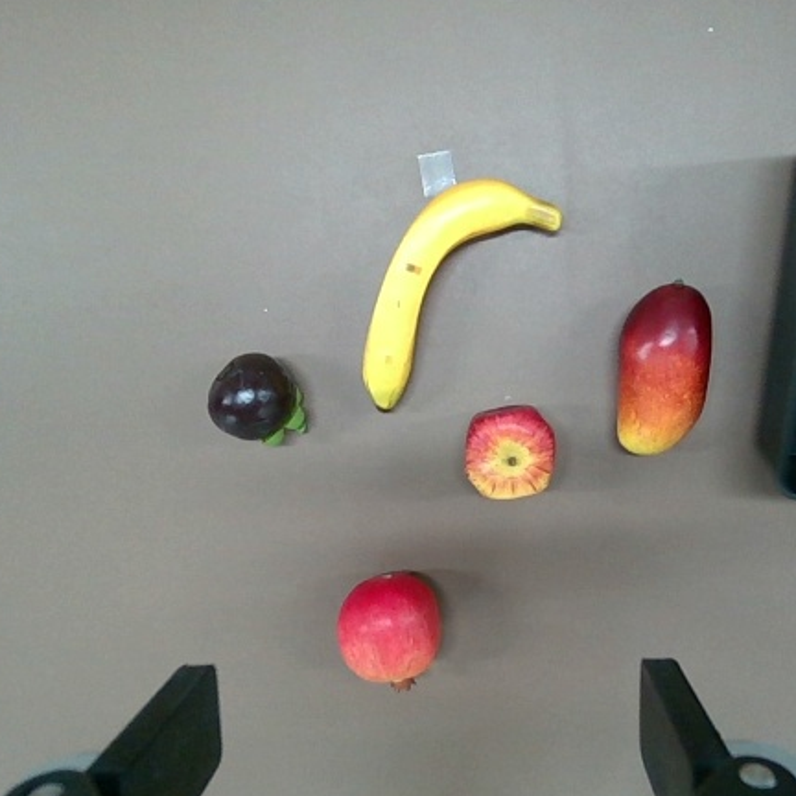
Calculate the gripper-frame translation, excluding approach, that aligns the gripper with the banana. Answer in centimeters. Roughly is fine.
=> right 1; up 17
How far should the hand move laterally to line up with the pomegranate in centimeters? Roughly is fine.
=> left 5
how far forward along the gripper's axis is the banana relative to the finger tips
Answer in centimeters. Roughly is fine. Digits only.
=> 34
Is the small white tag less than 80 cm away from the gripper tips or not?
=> yes
